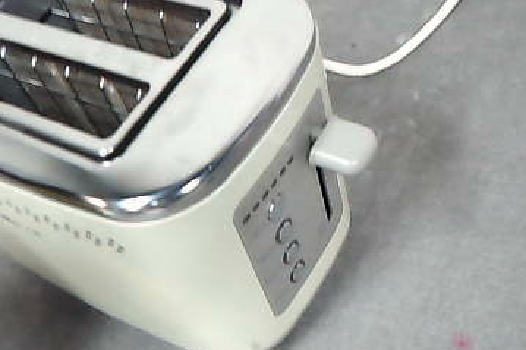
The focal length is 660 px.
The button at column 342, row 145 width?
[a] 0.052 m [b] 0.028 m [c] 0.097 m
b
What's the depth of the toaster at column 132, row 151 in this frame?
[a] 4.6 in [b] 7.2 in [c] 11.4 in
c
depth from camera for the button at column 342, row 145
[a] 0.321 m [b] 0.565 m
a
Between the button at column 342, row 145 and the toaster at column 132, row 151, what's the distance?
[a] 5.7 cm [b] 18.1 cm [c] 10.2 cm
c
